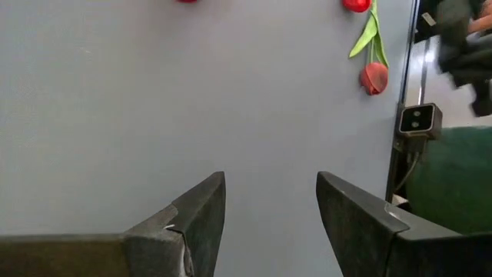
**Where does the red tulip at (374, 71) sit, left or right, with respect to the gripper?**
right

**in my own camera frame should I move up or down so I'm pointing straight at the red tulip at (374, 71)**
up

**What is the remaining forward travel for the fingers to reach the red tulip at (374, 71)?**
9.7in

